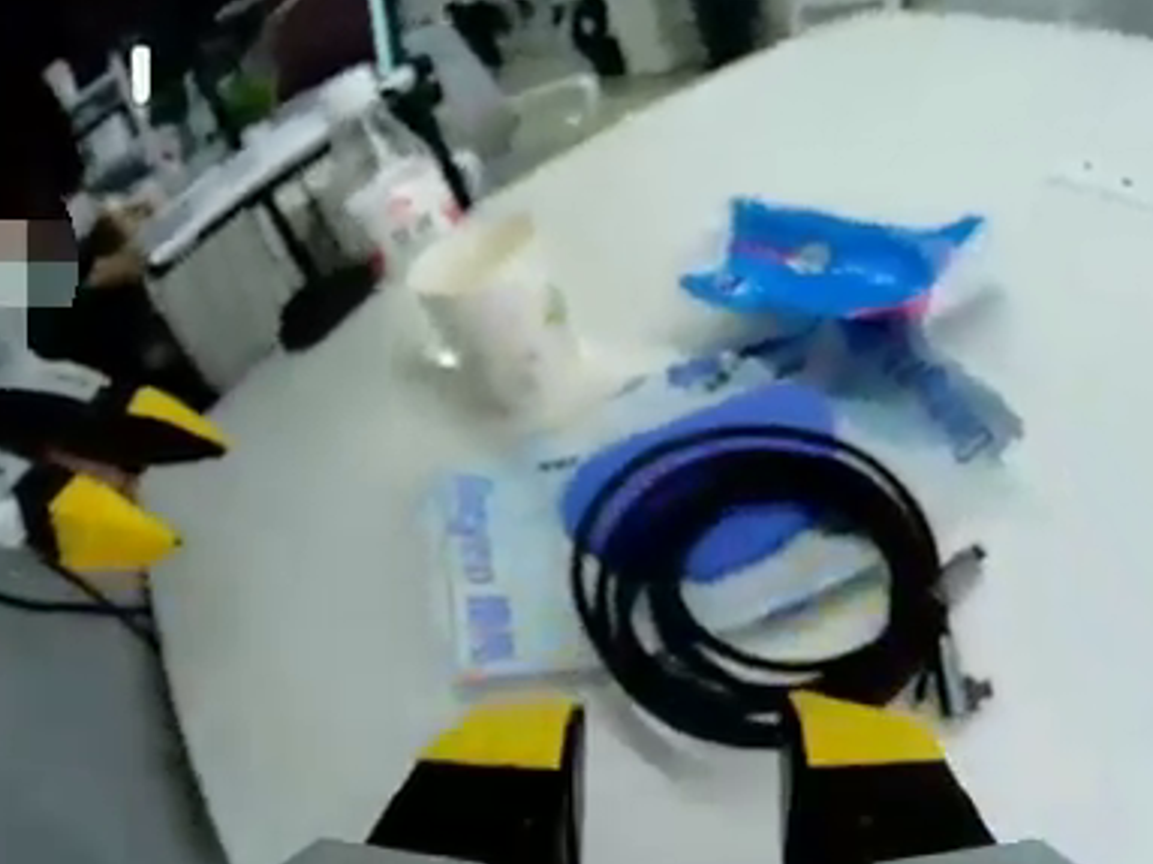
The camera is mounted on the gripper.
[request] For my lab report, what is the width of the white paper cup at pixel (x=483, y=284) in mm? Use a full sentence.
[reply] The width across the white paper cup at pixel (x=483, y=284) works out to 56 mm.
